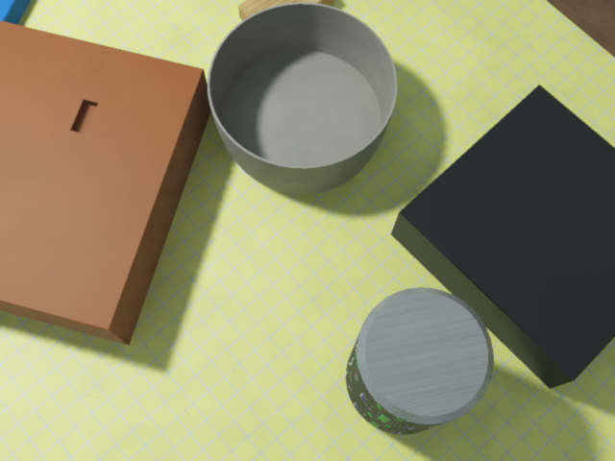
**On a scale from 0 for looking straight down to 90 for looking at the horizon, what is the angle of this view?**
19 deg

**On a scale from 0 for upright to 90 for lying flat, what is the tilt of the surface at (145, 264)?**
0 deg

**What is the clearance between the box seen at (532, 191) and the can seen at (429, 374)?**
3 centimeters

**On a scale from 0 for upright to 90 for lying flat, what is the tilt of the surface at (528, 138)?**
90 deg

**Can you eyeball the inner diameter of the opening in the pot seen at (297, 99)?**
13 centimeters

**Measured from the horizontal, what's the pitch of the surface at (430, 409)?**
0 deg

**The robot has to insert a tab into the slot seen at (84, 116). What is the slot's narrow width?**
1 centimeter

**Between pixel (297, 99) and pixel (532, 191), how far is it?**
19 centimeters

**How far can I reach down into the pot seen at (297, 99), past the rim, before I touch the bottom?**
5 centimeters

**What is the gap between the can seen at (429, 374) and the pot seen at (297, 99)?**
10 centimeters

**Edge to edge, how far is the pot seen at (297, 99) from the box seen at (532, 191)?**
5 centimeters

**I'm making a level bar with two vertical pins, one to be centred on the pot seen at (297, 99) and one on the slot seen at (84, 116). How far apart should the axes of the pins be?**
15 centimeters

